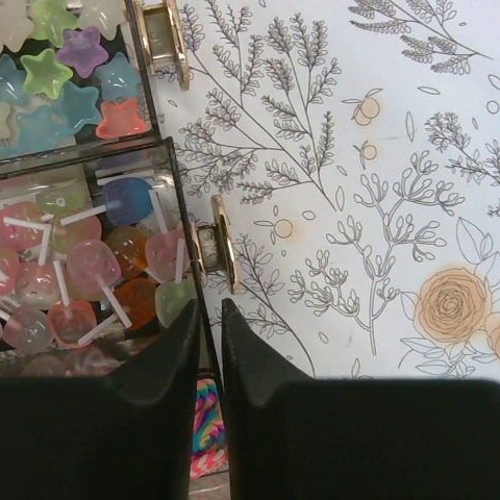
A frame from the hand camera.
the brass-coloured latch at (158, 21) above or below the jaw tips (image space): above
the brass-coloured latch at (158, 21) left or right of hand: left
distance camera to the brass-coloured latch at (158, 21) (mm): 142
